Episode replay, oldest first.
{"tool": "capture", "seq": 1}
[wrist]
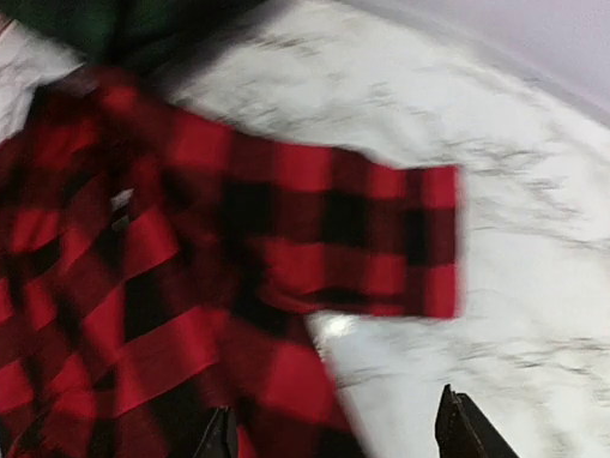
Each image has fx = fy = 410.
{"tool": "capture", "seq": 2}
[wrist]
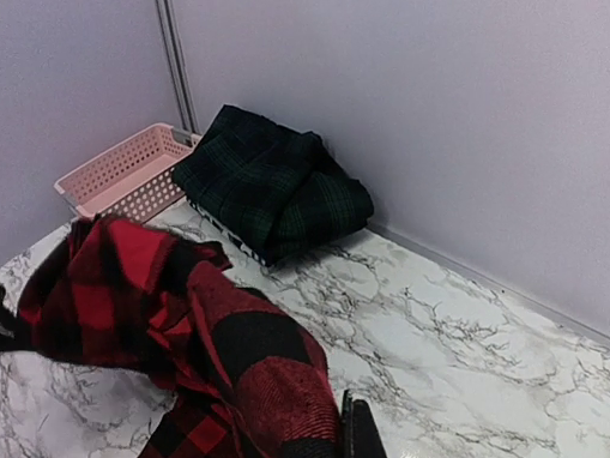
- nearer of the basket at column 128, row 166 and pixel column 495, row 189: pixel column 495, row 189
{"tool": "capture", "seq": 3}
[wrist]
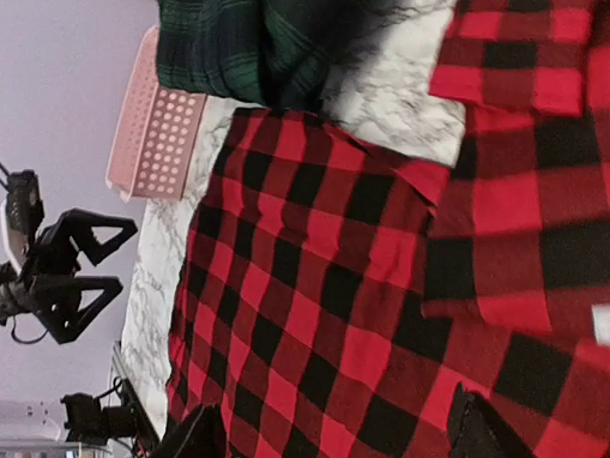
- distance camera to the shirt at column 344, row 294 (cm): 31.4
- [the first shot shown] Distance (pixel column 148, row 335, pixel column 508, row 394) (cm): 24.1
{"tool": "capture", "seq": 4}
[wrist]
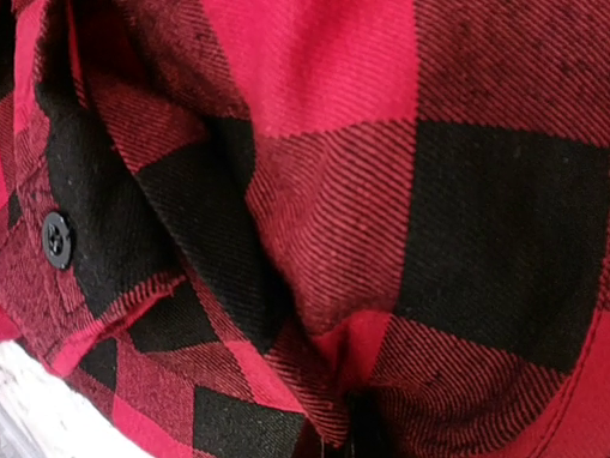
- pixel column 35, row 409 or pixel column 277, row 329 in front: pixel column 277, row 329
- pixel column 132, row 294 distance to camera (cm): 7.3
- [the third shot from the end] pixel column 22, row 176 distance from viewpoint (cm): 73.0
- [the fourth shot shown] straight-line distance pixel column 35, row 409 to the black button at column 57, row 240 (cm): 28.6
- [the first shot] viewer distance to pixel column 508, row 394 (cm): 24.7
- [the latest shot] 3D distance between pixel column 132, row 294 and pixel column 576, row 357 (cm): 7.8
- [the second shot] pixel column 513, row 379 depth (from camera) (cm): 45.3
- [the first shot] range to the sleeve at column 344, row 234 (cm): 26.6
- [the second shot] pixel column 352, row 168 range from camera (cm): 68.6
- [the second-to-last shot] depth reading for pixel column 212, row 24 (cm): 34.8
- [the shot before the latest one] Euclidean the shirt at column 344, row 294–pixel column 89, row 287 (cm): 21.5
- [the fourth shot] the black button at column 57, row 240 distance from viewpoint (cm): 7.7
